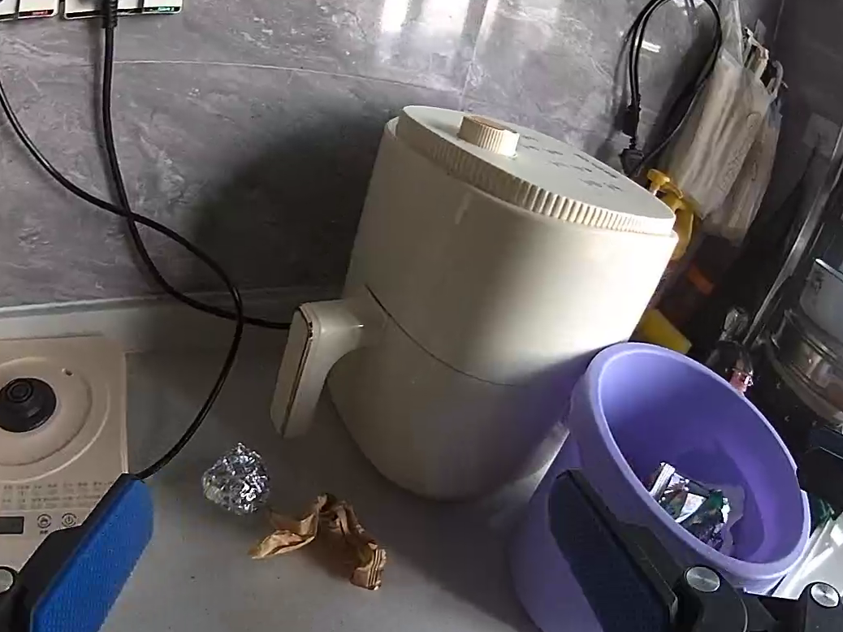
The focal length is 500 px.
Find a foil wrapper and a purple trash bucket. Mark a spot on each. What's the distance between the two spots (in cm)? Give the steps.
Foil wrapper: pixel (237, 482), depth ≈ 31.5 cm
Purple trash bucket: pixel (643, 405), depth ≈ 33.1 cm
Offset in the image plane ≈ 30.1 cm
Depth offset = 33.1 − 31.5 = 1.6 cm
Distance = √(offset in the image plane² + depth offset²) = √(30.1² + 1.6²) = 30.1 cm
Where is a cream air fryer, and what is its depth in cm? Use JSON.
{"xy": [503, 255], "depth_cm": 25.3}
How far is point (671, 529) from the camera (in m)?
0.184
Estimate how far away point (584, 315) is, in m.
0.274
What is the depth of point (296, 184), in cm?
41.7
